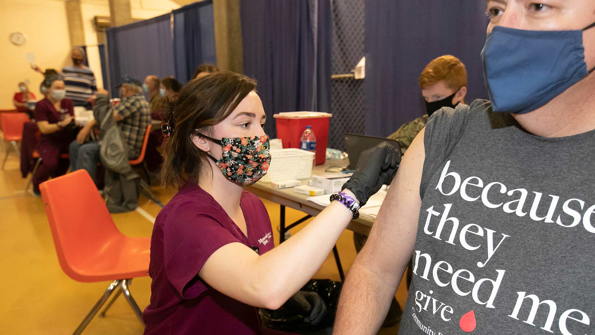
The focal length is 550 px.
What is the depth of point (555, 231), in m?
1.018
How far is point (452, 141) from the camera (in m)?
1.163
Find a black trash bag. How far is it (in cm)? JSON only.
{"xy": [297, 319], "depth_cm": 179.5}
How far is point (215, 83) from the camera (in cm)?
149.0
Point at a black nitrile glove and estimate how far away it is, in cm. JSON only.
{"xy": [373, 171], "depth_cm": 134.0}
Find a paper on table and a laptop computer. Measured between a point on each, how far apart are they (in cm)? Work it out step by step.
Paper on table: pixel (363, 210), depth ≈ 174.5 cm
Laptop computer: pixel (363, 146), depth ≈ 216.5 cm
Offset across the image ≈ 22.8 cm
Depth offset = 216.5 - 174.5 = 42.0 cm
Total distance = √(offset across the image² + depth offset²) = √(22.8² + 42.0²) = 47.8 cm
